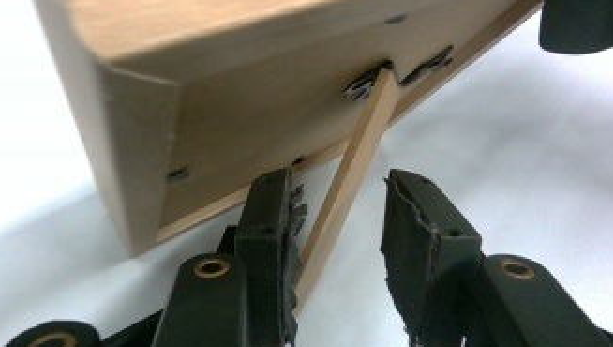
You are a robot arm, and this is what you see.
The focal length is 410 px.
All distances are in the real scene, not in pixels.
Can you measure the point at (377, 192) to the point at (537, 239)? 7.6 cm
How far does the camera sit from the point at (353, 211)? 17.1 cm
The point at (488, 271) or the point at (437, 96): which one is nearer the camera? The point at (488, 271)
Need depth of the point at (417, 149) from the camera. 19.7 cm
